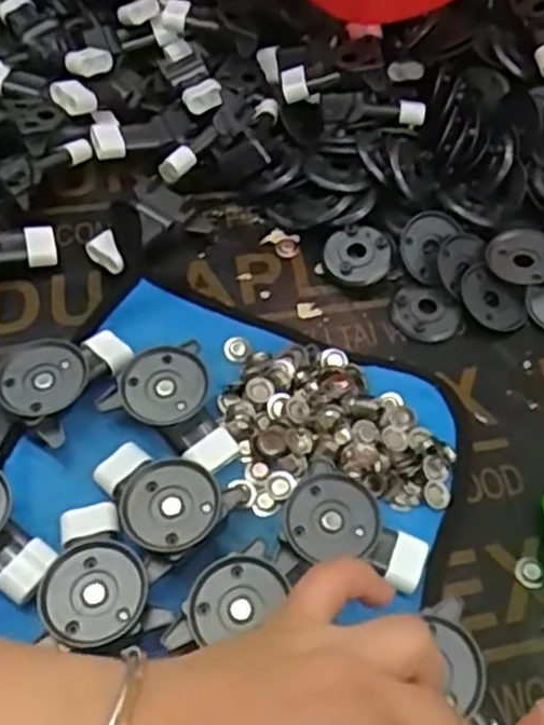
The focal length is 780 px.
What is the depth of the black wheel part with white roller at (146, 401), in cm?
38.2
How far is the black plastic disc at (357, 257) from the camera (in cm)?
45.9
